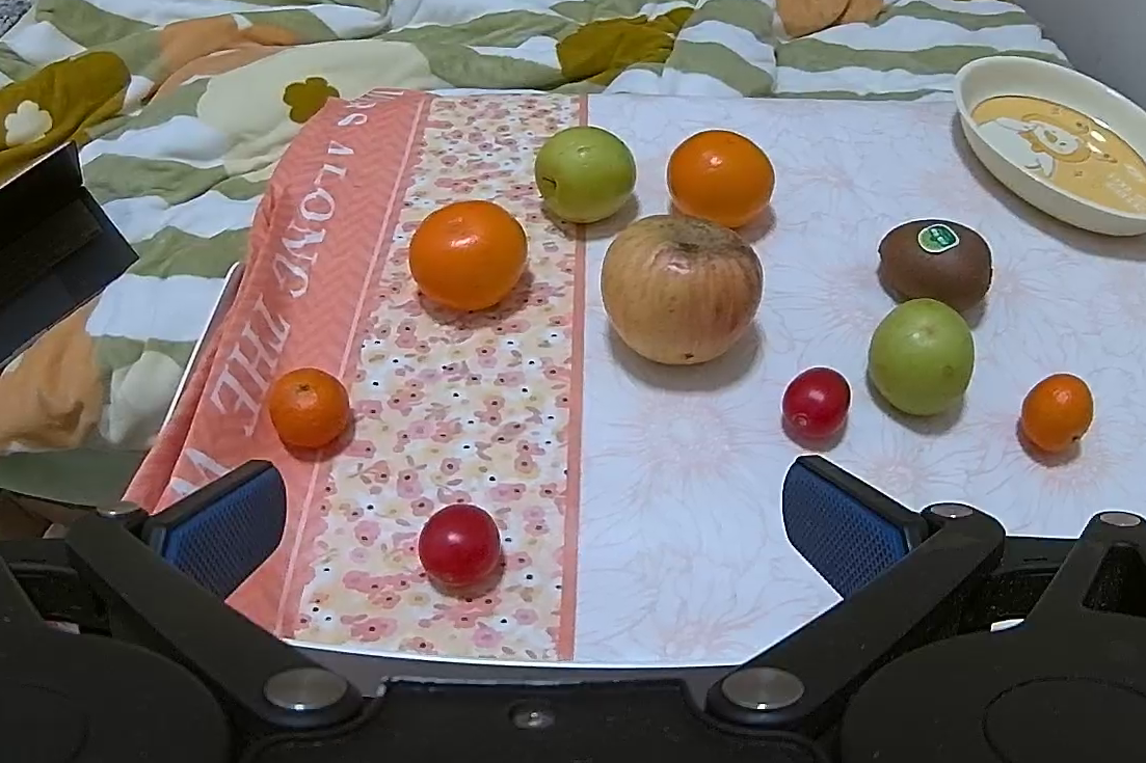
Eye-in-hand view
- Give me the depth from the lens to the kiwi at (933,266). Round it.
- roughly 14 in
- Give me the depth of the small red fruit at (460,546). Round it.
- roughly 11 in
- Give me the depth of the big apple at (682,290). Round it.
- roughly 13 in
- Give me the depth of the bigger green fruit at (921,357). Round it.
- roughly 12 in
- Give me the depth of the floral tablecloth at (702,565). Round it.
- roughly 11 in
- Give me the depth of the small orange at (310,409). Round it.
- roughly 13 in
